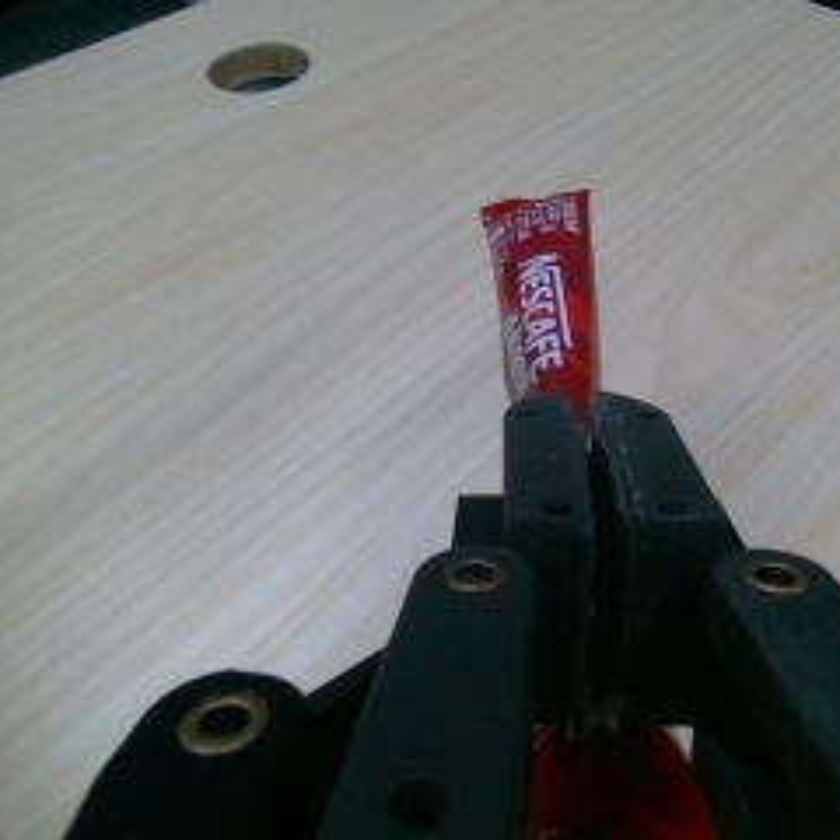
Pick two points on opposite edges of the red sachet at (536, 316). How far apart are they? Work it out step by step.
Actual size ≈ 1.8 cm
Opposite edges: (501, 321), (595, 309)
Size in the image = √((595 − 501)² + (321 − 309)²) = 95 px
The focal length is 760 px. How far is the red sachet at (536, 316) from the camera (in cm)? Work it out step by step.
Depth = focal length × actual size / size in the image = 760 × 1.8 / 95 = 14.4 cm
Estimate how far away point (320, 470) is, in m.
0.222
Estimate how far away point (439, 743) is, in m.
0.052
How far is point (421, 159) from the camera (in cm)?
32.2
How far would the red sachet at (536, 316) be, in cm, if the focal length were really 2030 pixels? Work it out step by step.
Depth = focal length × actual size / size in the image = 2030 × 1.8 / 95 = 38.5 cm
